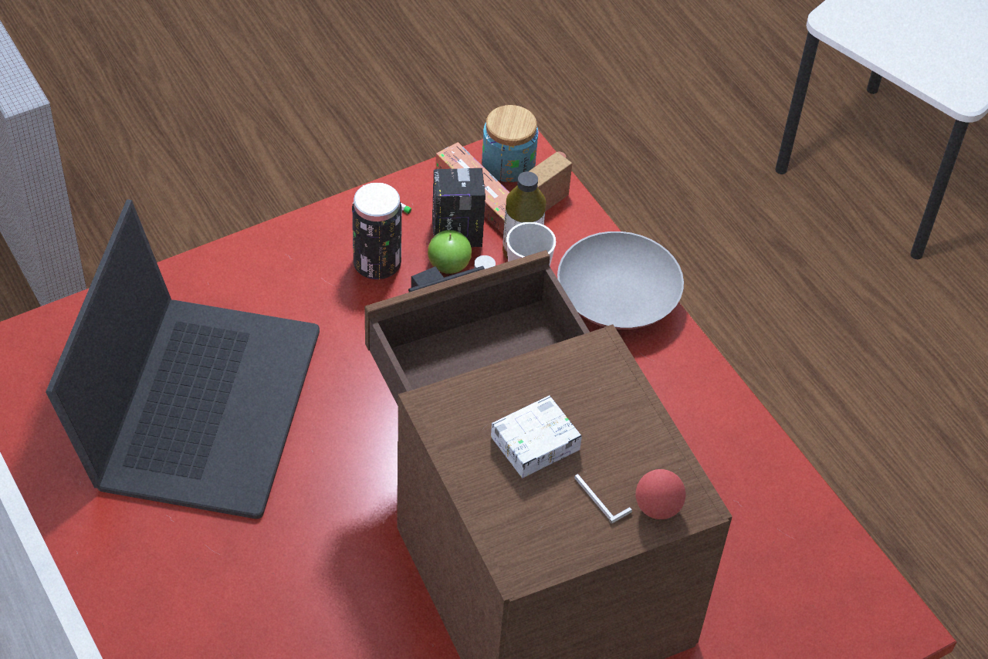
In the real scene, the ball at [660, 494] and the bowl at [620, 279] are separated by 0.72 m, point to point.
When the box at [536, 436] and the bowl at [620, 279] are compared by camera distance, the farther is the bowl.
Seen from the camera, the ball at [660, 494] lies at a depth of 2.10 m.
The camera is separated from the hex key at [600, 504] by 2.15 m.
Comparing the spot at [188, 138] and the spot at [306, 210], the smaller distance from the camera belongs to the spot at [306, 210].
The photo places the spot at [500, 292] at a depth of 2.42 m.
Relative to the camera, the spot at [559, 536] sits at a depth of 2.12 m.
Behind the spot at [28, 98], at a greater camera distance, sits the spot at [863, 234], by 0.73 m.
